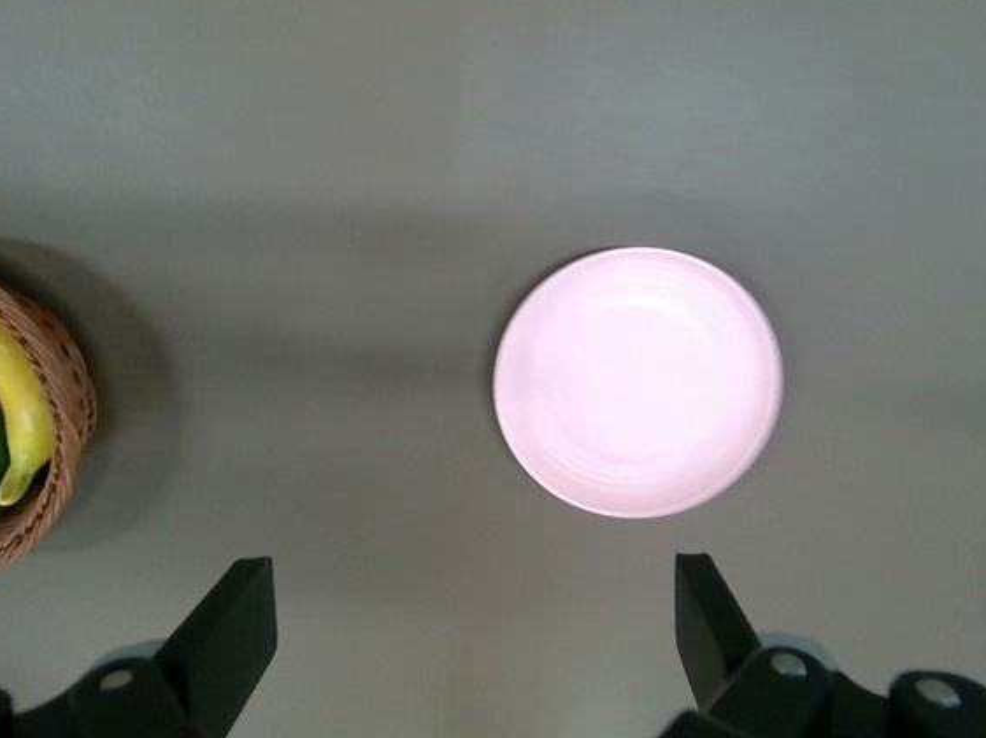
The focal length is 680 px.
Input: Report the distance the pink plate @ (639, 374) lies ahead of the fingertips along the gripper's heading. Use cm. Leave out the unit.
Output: 32.3
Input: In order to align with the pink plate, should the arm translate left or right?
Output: right
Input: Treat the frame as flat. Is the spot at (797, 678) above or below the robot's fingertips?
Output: below
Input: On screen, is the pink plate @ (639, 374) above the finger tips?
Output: yes
